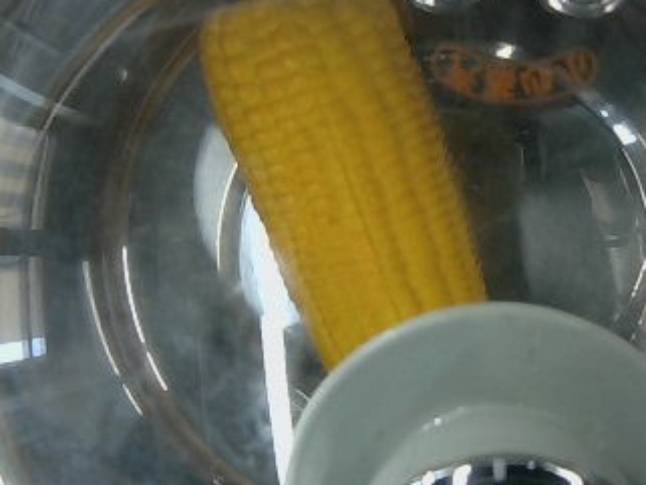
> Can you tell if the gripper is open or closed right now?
No, I can't tell, because no gripper fingers are clearly visible in the photo.
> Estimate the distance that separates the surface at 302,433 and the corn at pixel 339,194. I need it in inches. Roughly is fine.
3 inches
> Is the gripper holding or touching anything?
I can't tell for sure, since only a pale rounded piece shows at the bottom and no grip is clearly visible.
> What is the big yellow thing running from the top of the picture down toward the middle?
It's an ear of corn.
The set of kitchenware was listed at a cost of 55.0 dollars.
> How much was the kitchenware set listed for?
55.0 dollars
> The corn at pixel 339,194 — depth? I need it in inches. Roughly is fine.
9 inches
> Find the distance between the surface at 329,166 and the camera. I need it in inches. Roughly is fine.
9 inches
